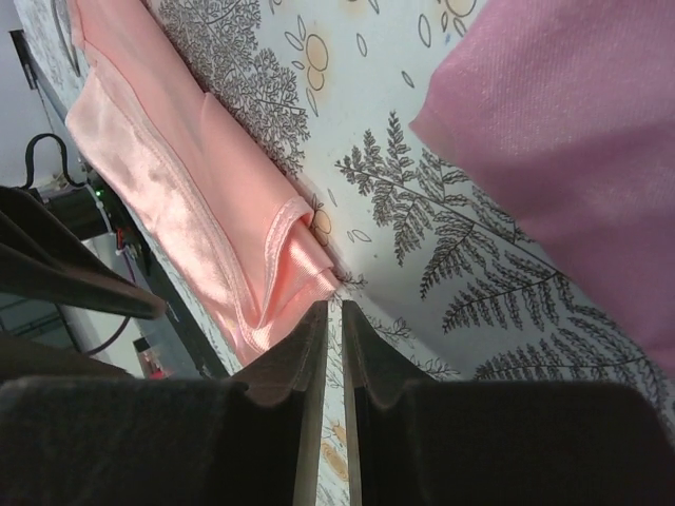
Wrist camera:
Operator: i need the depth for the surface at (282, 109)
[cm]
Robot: 15.3cm
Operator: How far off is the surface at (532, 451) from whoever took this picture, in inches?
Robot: 1.2in
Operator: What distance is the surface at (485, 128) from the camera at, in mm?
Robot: 74mm
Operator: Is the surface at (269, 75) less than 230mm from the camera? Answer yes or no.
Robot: Yes
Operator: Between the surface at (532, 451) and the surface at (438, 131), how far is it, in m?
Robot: 0.065m
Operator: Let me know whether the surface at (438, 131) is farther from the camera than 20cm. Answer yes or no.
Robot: No
